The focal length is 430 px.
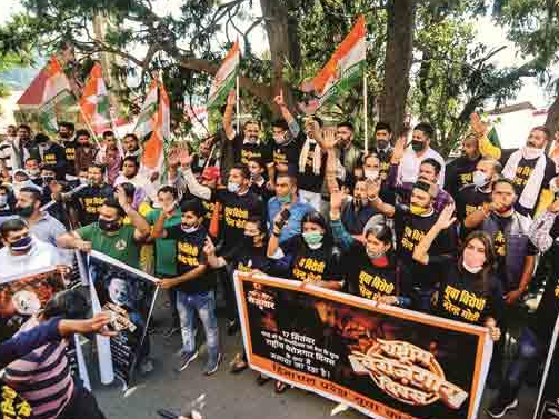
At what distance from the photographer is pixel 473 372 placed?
3.11 metres

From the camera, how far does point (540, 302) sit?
362 cm

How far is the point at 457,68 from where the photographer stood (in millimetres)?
11549

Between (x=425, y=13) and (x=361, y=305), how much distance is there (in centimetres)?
1238

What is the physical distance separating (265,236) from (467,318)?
6.84 ft

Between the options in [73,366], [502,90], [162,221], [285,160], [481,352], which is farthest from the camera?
[502,90]

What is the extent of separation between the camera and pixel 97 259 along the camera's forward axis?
4.15m

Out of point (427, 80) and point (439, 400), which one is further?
point (427, 80)

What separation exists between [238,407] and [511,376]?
2494 millimetres

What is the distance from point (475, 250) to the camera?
3.29 m

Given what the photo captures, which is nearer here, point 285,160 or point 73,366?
point 73,366

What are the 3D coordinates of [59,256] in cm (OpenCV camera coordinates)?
(-227, 48, 448)

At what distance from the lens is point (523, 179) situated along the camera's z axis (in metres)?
5.18

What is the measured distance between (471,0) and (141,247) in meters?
11.4

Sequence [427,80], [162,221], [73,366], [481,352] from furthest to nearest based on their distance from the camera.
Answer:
[427,80]
[162,221]
[73,366]
[481,352]

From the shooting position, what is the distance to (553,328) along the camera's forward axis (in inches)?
132

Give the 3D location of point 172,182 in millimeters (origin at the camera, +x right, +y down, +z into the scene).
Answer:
(-1578, -398, 6363)

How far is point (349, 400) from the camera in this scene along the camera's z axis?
386 cm

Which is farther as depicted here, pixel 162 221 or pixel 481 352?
pixel 162 221

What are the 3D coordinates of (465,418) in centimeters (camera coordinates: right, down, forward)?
(140, 157, 325)

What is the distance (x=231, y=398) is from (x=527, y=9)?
9.20 metres

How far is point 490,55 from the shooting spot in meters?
11.4

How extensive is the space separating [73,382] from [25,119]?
834 centimetres
